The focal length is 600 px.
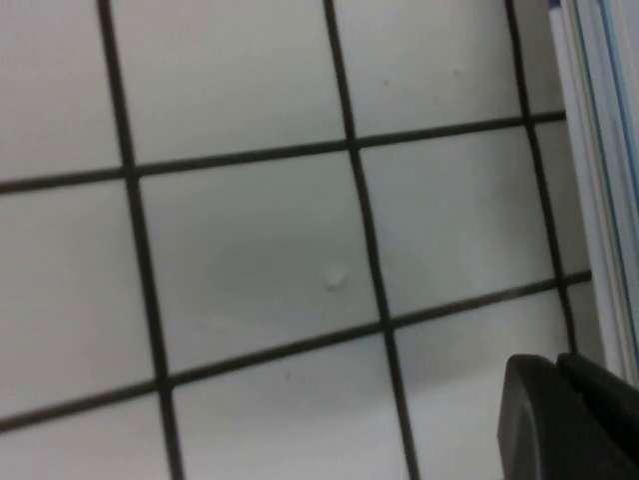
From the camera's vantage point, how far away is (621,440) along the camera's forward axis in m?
0.085

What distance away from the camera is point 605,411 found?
9.0 cm

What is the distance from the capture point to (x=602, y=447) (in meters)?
0.079

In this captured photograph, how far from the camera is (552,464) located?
0.076m

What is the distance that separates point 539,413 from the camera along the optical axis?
0.089 meters

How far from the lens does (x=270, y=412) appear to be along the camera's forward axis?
18.0 centimetres

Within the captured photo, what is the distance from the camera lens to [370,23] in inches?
8.14

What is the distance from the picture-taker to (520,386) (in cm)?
10.3
